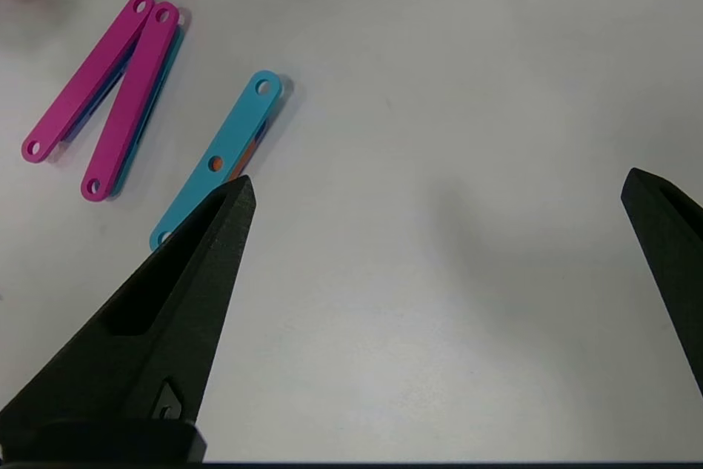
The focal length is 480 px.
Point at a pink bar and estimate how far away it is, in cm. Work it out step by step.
Position in the image: (146, 64)
Edges: (92, 201), (170, 3)
Apparent size = sqrt((170 - 92)^2 + (201 - 3)^2) = 213 px
Physical size ≈ 12.9 cm
Depth = focal length * physical size / apparent size = 480 * 12.9 / 213 = 29.1 cm
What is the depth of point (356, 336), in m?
0.240
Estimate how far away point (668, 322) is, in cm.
20.9
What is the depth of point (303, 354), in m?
0.245
